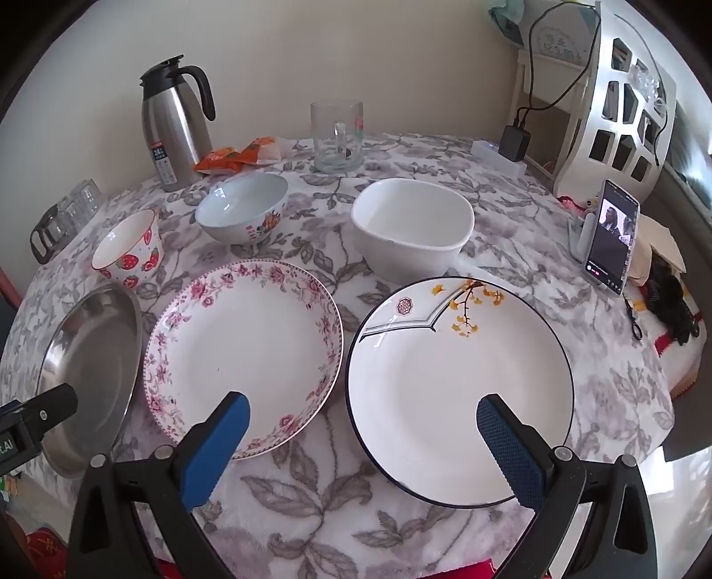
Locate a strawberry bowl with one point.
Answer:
(129, 250)

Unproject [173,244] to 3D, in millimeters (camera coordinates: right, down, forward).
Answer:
(-259, -96, 305)

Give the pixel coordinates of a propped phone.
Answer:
[612, 236]

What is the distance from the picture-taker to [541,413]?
0.557 ft

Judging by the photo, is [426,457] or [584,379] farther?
[584,379]

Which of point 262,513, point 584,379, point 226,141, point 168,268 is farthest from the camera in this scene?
point 226,141

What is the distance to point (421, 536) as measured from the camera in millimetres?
135

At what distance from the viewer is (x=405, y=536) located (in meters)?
0.136

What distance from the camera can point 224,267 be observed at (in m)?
0.237

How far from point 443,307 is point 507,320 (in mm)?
61

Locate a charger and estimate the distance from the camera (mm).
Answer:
(514, 143), 363 mm

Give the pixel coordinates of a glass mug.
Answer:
(337,136)

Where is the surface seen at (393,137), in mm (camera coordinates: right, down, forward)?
(68, -371, 488)

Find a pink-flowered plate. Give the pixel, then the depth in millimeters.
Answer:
[245, 352], 213 millimeters

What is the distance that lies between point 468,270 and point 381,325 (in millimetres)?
123

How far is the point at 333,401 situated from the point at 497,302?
0.162m

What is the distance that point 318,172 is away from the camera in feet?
1.273

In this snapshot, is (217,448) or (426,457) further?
(426,457)

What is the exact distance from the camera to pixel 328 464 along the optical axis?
168 millimetres

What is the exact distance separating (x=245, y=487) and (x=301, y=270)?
182 mm

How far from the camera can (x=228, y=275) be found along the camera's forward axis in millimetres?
241

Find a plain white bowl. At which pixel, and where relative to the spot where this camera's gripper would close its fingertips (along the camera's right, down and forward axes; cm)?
(412, 227), offset (5.6, -13.3, 16.3)

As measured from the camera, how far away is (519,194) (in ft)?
1.216
